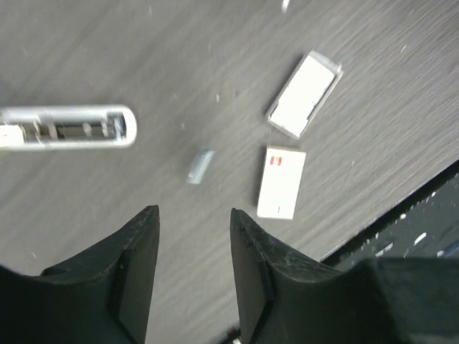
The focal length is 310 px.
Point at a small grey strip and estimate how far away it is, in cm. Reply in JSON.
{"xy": [201, 165], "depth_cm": 25.2}
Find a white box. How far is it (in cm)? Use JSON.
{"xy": [282, 183], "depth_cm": 24.2}
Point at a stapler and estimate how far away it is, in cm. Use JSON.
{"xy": [67, 127], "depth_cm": 21.4}
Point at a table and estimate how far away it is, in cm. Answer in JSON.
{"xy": [74, 43], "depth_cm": 22.2}
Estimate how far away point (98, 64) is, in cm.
22.7
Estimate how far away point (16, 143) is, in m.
0.212
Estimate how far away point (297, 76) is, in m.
0.227
